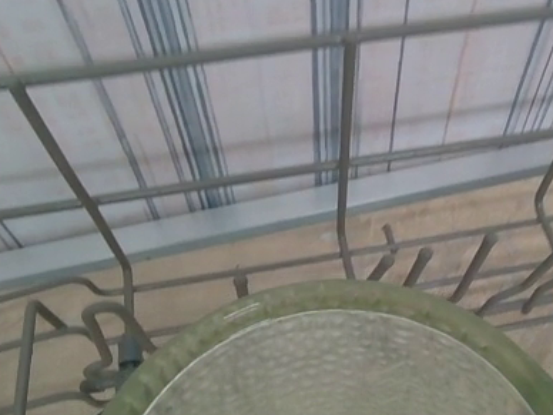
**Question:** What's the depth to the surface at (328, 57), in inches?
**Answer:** 12.0

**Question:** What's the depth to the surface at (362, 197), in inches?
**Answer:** 14.6

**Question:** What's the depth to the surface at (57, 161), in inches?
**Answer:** 12.4

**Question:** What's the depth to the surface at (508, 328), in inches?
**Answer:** 11.4

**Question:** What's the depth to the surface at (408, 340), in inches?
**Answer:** 3.1

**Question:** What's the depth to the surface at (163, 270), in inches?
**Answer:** 13.3

